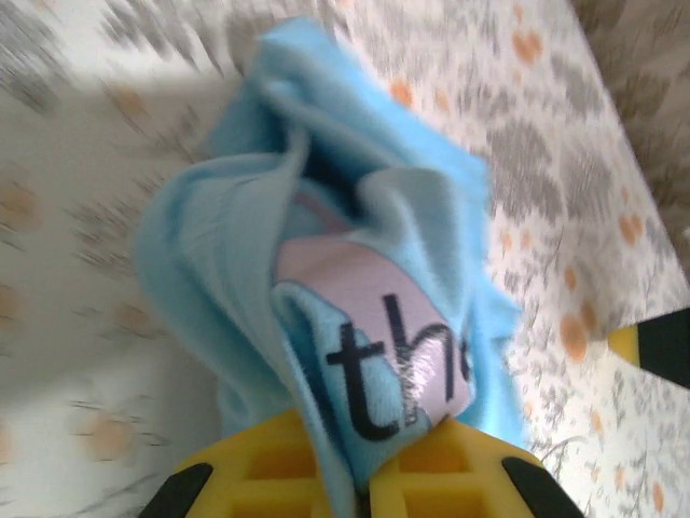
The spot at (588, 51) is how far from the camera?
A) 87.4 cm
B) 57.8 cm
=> B
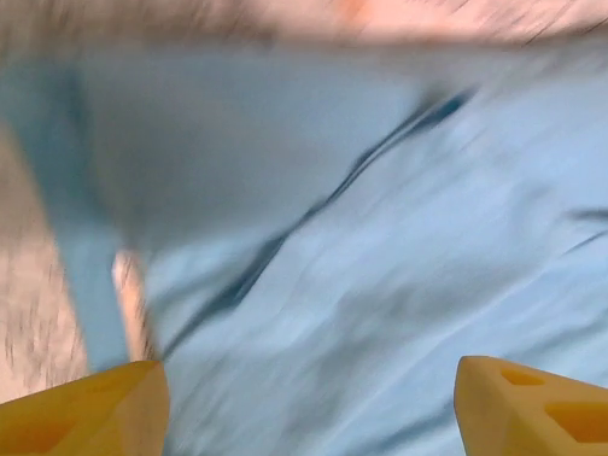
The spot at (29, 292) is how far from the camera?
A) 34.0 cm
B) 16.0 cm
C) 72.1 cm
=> B
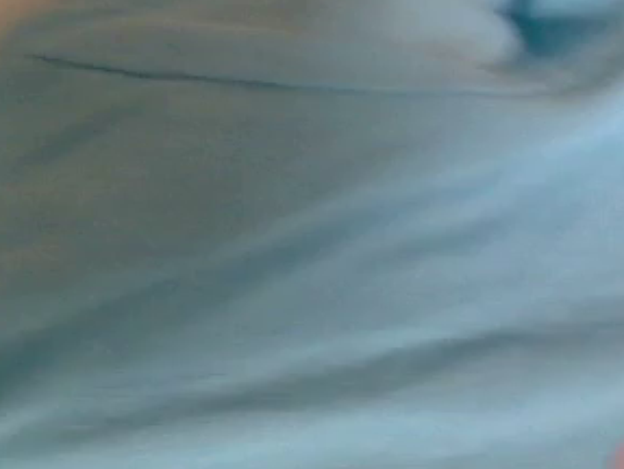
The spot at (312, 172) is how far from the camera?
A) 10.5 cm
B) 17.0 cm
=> B
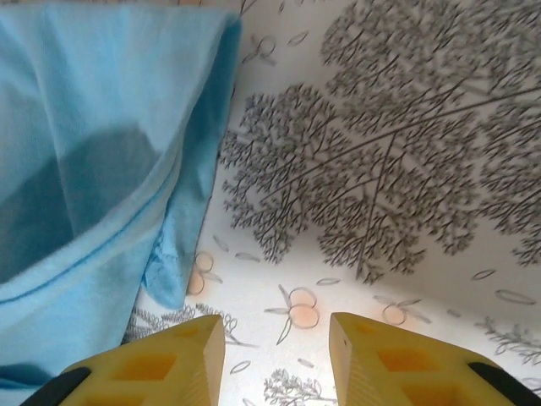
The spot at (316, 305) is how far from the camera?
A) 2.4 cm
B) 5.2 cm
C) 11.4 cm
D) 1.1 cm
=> C
